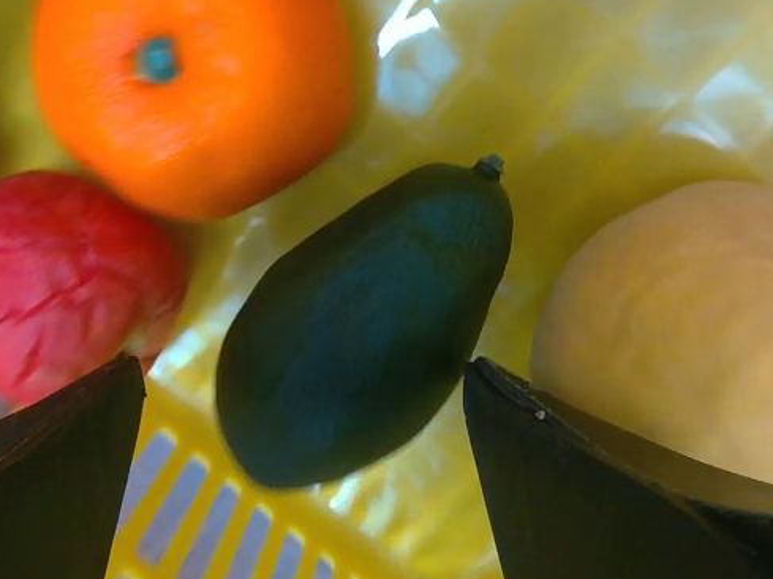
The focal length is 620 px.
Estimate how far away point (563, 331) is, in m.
0.136
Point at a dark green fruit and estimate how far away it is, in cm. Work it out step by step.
Location: (364, 326)
Edge pixels: (223, 434), (510, 232)
Size in the image = √((510 − 223)² + (434 − 232)²) = 351 px
Actual size ≈ 8.4 cm
Depth = focal length × actual size / size in the image = 620 × 8.4 / 351 = 14.8 cm
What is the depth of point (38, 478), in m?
0.090
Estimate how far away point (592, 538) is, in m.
0.081
